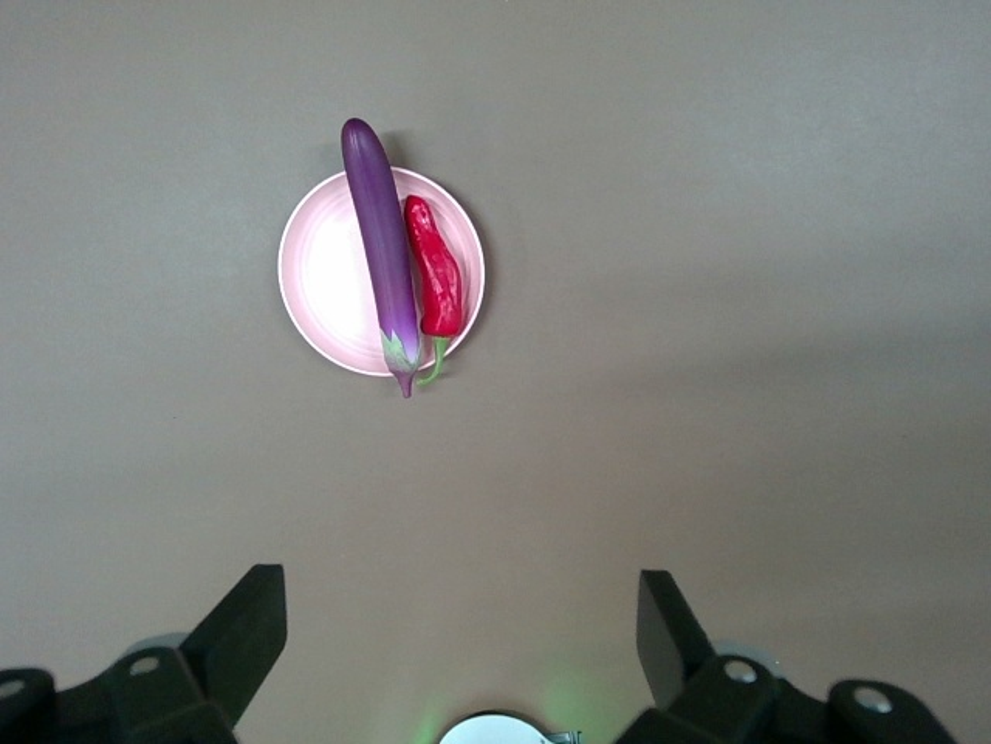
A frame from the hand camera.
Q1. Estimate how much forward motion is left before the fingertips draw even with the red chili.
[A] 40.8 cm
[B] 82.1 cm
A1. [A]

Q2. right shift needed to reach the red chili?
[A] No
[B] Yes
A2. [A]

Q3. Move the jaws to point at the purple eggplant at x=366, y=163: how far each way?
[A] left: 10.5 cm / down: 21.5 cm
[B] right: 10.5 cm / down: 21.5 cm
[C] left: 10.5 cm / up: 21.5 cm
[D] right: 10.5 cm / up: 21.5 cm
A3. [C]

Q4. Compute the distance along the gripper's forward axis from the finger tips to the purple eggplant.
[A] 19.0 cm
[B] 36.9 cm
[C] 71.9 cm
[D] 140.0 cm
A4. [B]

